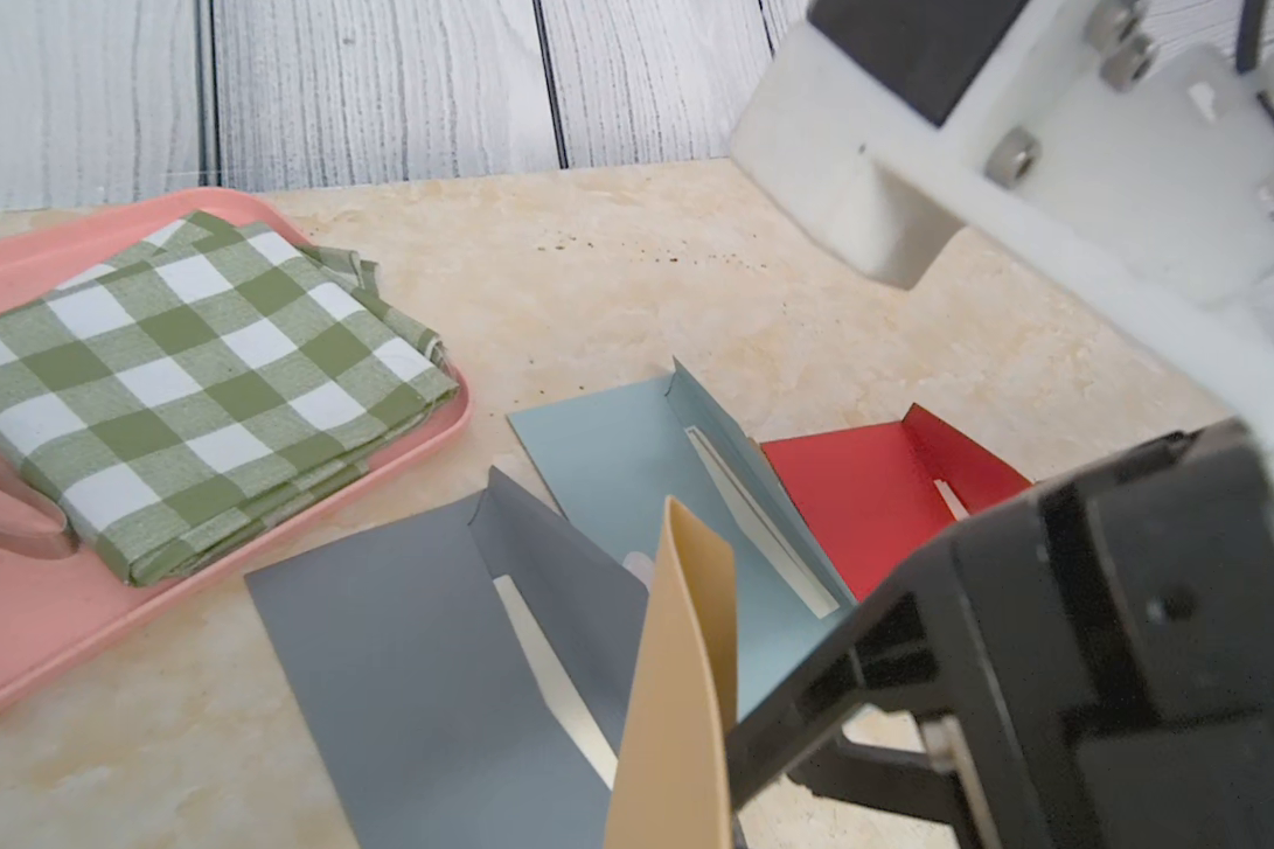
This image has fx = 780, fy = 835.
> Sliding the red envelope straight sideways out of the frame, which way is the shorter trip, left or right?
right
> For someone facing the lens head-on, which arm, right or left, could reach the red envelope without crossing their body?
left
